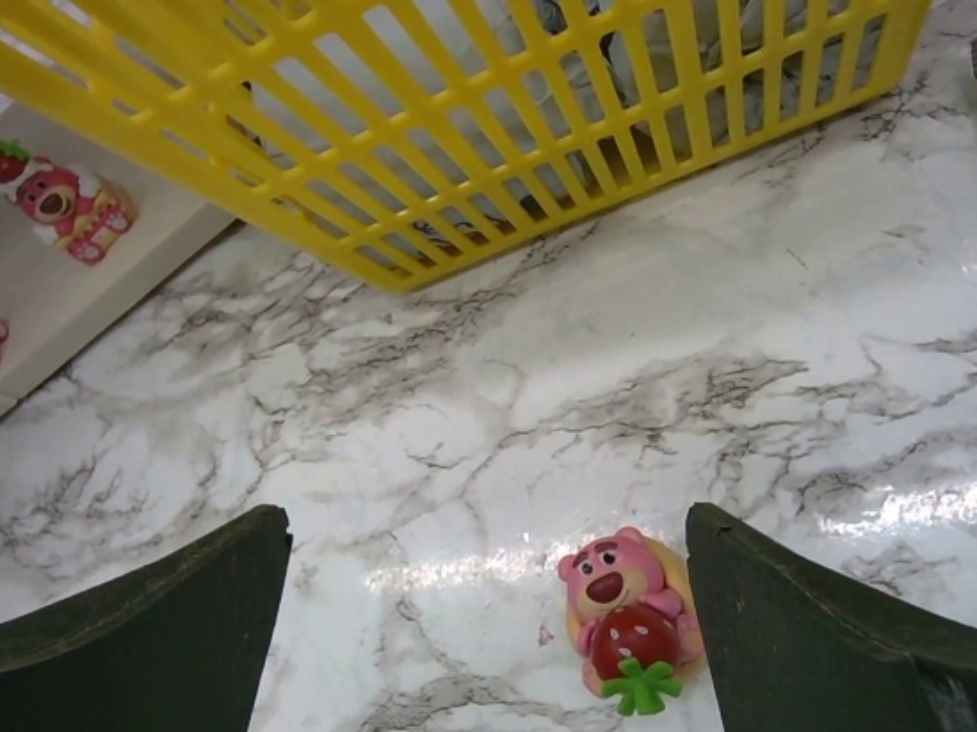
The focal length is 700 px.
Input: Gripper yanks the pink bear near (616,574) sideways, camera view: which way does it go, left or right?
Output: left
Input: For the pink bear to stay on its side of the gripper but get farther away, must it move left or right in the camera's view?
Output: right
